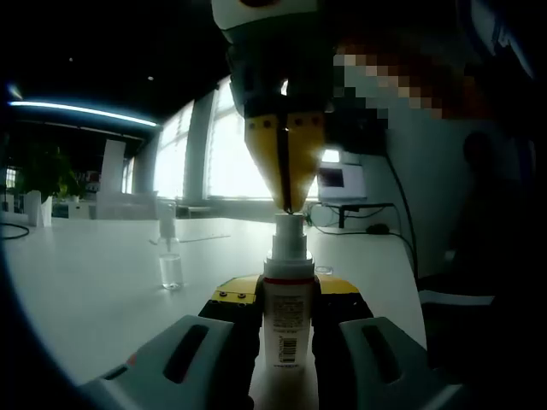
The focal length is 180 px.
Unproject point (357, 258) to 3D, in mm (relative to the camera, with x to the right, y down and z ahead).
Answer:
(178, 133, 352)

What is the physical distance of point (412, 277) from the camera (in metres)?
0.21

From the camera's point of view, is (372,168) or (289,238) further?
(372,168)

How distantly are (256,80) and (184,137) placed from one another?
3.26 meters

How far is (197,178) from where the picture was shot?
2.39 meters

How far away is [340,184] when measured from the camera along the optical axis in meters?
1.01

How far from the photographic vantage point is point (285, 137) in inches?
3.59

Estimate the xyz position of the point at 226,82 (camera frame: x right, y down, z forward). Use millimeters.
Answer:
(-748, -1709, 2228)

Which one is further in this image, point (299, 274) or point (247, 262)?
point (247, 262)

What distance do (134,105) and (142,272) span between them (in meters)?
3.69

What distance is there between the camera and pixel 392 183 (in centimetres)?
102.2

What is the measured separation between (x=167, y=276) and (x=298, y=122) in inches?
9.44

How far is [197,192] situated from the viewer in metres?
2.36

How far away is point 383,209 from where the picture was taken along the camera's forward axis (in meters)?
1.05

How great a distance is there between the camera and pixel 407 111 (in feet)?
3.07

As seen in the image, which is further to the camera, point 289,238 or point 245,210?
point 245,210

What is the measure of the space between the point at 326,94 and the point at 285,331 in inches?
5.43
